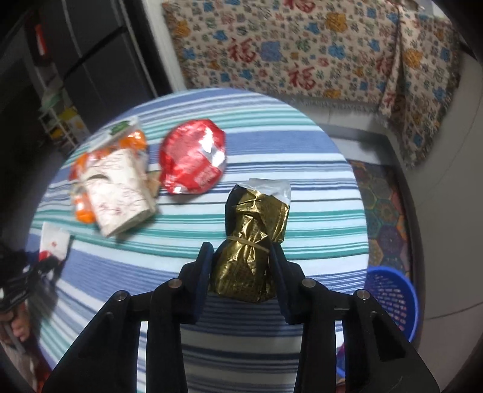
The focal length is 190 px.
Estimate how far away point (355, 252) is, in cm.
14.4
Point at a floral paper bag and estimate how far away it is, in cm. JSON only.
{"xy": [118, 187], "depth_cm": 15.8}
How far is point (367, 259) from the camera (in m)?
0.138
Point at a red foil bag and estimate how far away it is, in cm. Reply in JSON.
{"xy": [193, 160], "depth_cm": 19.2}
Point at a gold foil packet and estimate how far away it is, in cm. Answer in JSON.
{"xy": [252, 245], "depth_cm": 10.5}
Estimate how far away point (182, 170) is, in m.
0.185
